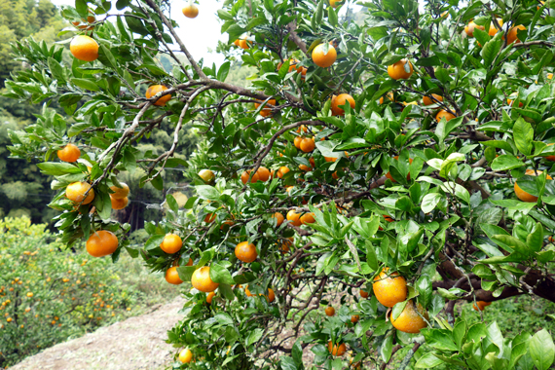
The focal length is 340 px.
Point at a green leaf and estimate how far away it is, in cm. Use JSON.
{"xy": [57, 168], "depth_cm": 82.3}
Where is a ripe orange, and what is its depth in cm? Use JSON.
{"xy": [389, 288], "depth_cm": 69.5}
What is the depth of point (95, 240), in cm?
96.7
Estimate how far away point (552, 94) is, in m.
0.795
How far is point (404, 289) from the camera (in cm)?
70.0
